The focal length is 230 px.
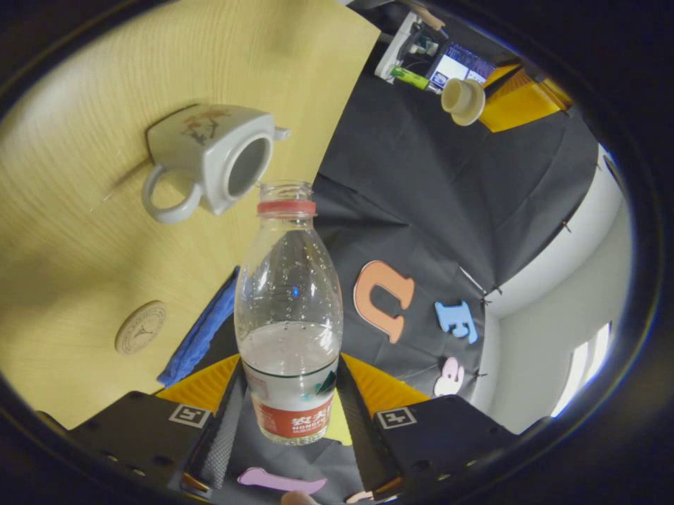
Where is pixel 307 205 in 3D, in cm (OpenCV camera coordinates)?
(-1.3, -2.4, 10.1)

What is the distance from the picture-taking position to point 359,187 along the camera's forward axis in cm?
100.3

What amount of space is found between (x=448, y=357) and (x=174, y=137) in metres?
1.203

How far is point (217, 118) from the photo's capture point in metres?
0.069

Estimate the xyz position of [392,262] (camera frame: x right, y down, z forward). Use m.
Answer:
(0.241, 0.048, 0.948)

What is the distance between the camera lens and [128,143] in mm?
57

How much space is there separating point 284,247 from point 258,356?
6.0cm

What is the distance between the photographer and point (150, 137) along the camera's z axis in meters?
0.063

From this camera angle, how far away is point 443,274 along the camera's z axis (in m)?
1.124

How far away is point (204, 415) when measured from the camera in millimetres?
51

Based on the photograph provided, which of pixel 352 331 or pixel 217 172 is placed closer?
pixel 217 172

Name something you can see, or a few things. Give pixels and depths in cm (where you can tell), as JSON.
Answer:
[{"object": "white teapot", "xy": [209, 165], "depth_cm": 6.8}, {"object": "round coaster", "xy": [140, 326]}, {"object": "water bottle", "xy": [289, 316]}, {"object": "wooden table", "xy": [55, 280]}, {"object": "teapot lid", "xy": [462, 100]}]

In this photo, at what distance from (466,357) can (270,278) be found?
52.30 inches

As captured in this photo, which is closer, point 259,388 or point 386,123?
point 259,388

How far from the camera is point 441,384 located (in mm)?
784

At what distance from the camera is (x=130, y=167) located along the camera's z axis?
6.8 cm

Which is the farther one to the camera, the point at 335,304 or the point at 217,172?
the point at 335,304

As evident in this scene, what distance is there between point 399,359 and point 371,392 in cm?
78.1
